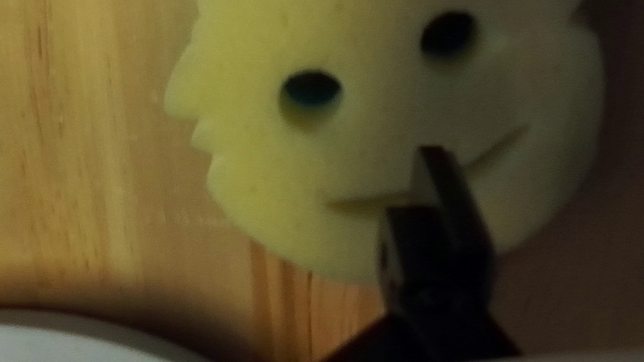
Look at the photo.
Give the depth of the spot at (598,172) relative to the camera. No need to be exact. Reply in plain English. The distance between the lens and the spot at (598,172) is 0.23 metres.
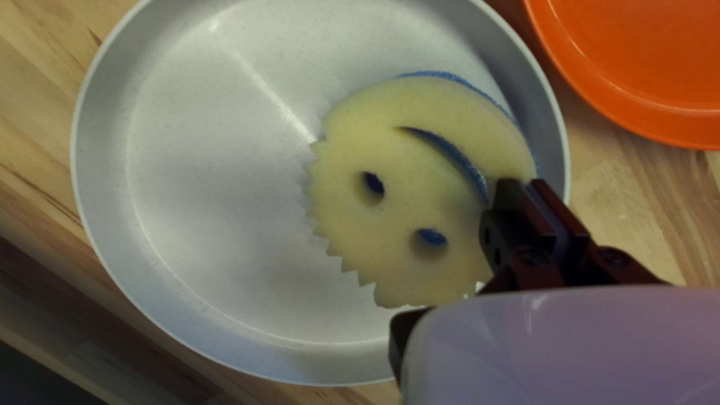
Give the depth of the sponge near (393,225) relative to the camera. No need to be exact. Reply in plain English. The distance between the lens and the sponge near (393,225) is 0.18 metres.
